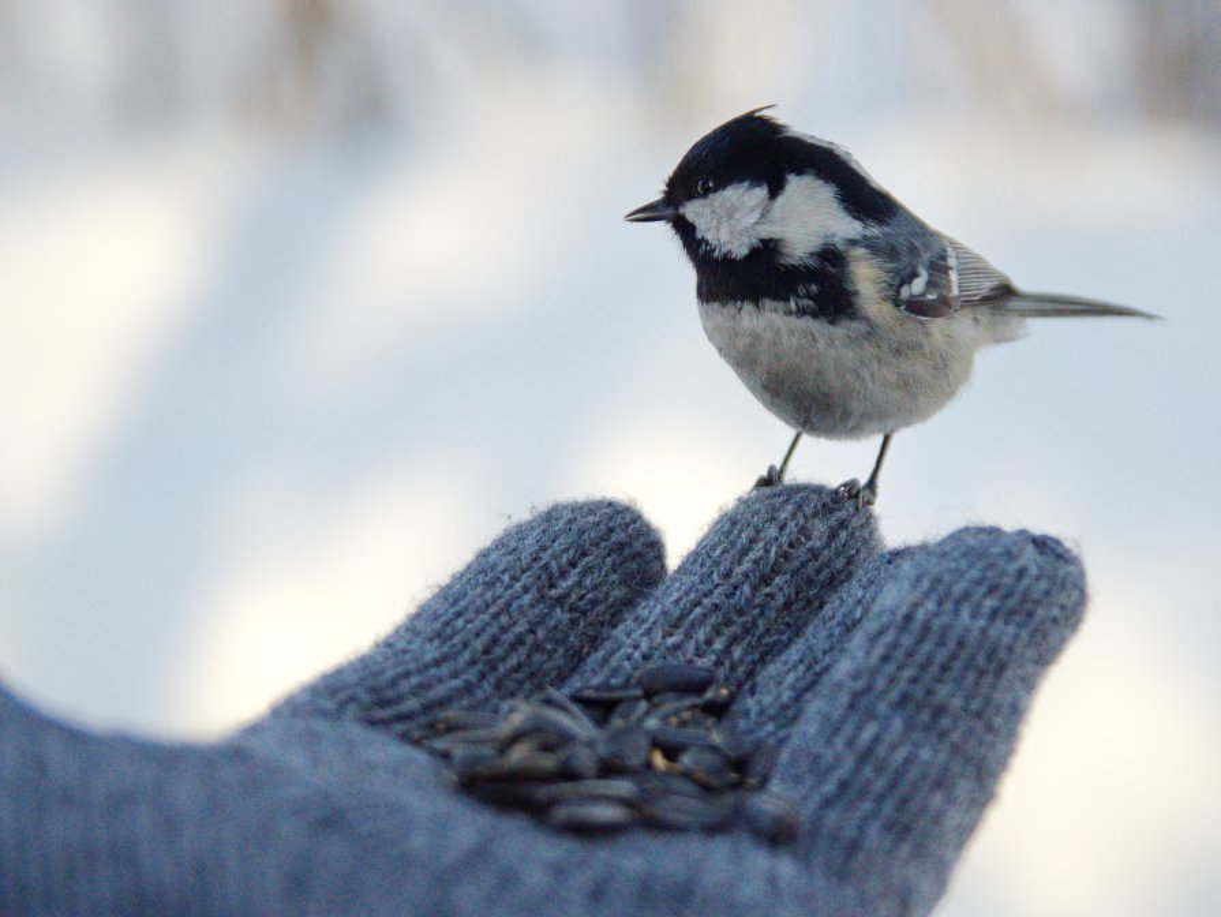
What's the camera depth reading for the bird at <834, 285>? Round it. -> I'd say 31 cm.
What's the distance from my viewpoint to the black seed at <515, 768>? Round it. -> That's 24 cm.
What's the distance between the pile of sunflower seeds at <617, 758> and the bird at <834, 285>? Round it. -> roughly 10 cm
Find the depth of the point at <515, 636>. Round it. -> The depth is 28 cm.
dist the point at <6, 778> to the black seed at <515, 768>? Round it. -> 6 cm
